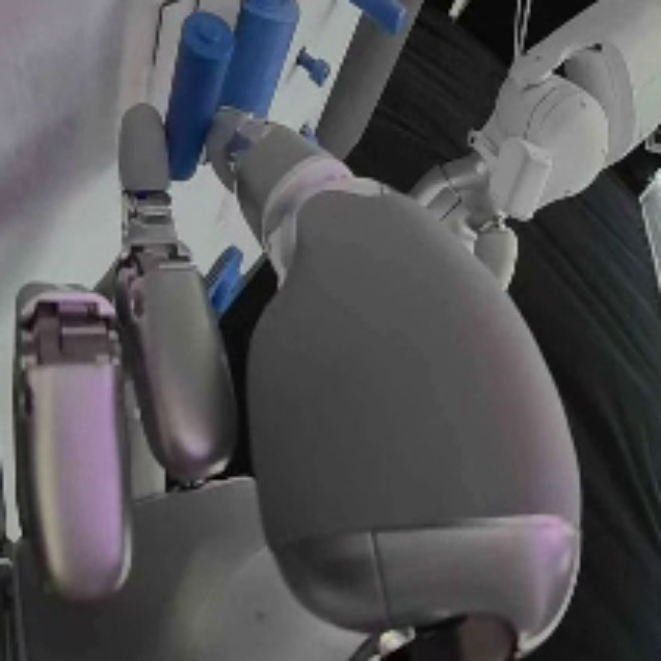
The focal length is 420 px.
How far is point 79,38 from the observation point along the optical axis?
3.51 inches

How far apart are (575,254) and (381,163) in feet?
3.567

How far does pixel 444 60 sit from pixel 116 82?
83.00 inches

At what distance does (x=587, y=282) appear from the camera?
1738mm

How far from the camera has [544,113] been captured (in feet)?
1.156

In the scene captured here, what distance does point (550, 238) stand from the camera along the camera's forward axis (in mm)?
1700

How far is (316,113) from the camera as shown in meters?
0.360

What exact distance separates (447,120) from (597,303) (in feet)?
3.039

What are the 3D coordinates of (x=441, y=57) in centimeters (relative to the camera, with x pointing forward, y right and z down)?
(186.4, 58.8, -103.1)

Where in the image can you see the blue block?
(204, 91)

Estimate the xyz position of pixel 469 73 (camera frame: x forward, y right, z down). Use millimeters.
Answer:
(1944, 753, -1003)

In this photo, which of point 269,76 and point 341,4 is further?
point 341,4

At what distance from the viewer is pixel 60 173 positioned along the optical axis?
0.371 ft

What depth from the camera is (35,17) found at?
7.2 cm

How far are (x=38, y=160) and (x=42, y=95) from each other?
0.063 feet

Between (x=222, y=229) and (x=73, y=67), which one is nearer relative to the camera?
(x=73, y=67)

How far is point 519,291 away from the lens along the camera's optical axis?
56.03 inches
